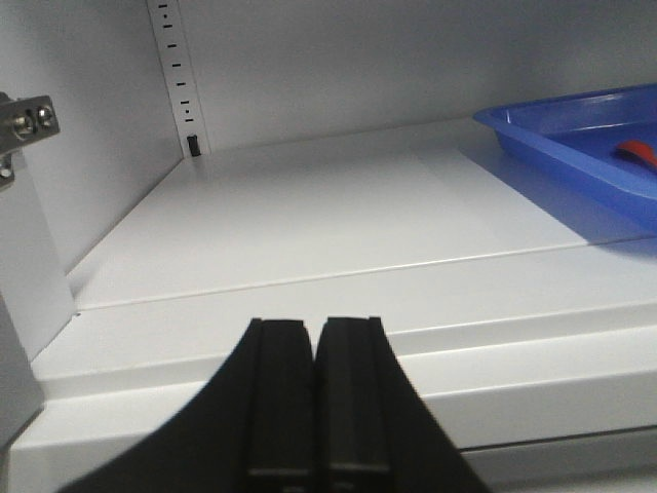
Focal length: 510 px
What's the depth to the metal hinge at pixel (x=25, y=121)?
It's 7 in away.
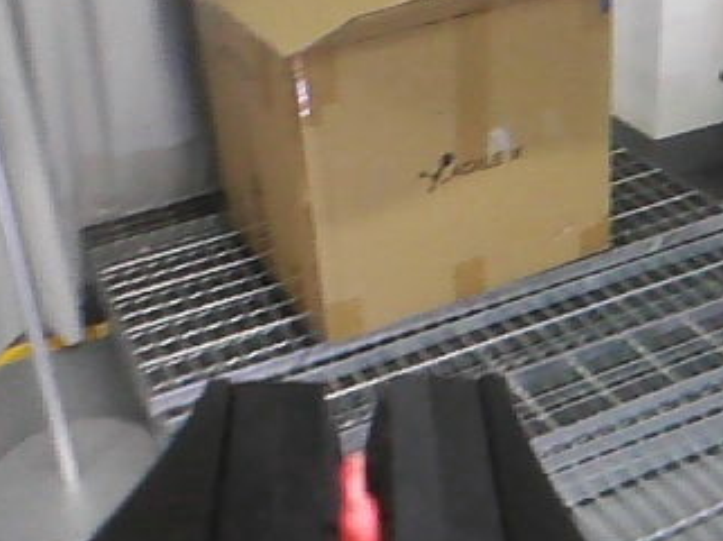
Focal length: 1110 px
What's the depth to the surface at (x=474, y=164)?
It's 61 in away.
